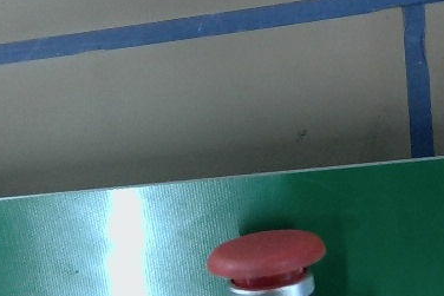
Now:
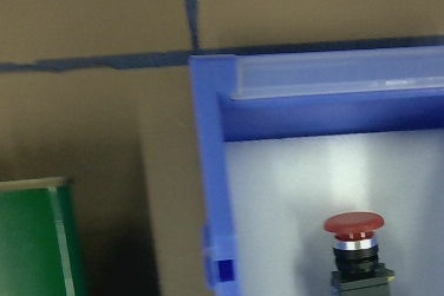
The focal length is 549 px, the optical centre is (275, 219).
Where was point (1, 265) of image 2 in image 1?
out of view
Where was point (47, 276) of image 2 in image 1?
out of view
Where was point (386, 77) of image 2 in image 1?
out of view
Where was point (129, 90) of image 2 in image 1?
out of view
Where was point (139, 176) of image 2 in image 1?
out of view
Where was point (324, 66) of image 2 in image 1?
out of view
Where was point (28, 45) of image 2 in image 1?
out of view
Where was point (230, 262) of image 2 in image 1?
out of view
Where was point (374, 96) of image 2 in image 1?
out of view
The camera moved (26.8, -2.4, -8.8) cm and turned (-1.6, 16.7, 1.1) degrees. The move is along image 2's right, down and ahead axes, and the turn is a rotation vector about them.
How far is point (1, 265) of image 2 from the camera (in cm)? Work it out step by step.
Same point in image 1: out of view, so can't triangulate
Estimated depth ≈ 30.5 cm
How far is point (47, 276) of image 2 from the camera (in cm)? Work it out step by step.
Same point in image 1: out of view, so can't triangulate
Estimated depth ≈ 31.1 cm
